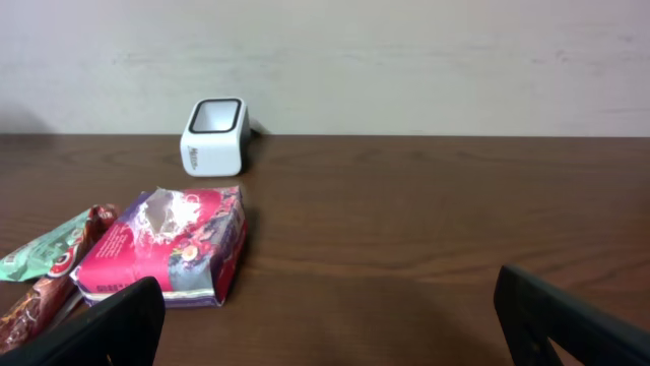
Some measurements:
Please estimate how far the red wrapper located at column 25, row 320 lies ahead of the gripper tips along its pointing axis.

11.8 centimeters

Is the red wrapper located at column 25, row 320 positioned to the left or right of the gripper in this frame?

Left

